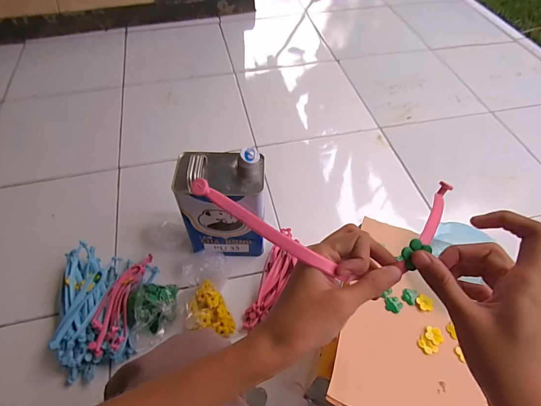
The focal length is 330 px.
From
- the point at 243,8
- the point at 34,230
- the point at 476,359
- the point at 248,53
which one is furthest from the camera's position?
the point at 248,53

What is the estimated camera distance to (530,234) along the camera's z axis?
0.712 ft

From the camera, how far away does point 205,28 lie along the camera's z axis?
1339mm

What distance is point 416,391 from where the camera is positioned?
410 millimetres

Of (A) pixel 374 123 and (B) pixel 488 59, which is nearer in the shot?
(A) pixel 374 123

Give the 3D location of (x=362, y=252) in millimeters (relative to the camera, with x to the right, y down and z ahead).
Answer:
(67, 36, 243)

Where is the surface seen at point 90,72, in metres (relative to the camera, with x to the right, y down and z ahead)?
(-0.653, -0.474, 1.192)

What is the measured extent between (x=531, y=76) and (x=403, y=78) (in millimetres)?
478

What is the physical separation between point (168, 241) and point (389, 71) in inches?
38.26

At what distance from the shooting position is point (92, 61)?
122.2cm

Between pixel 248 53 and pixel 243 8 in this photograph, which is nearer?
pixel 243 8

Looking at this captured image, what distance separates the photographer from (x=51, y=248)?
0.777 meters

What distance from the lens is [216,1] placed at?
1.376m

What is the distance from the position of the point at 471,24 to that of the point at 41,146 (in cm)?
181.1

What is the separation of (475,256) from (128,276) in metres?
0.648

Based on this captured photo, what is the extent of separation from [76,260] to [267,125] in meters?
0.643

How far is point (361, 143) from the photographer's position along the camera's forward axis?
993mm

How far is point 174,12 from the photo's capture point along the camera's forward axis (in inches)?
52.84

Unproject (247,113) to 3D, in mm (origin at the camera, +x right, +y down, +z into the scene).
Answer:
(-75, -290, 1072)

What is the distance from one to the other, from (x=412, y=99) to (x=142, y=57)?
1.003 metres

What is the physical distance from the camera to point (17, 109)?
1.040 meters

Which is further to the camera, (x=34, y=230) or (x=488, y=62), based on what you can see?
(x=488, y=62)

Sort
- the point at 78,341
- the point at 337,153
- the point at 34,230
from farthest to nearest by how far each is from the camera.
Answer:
the point at 337,153 → the point at 34,230 → the point at 78,341
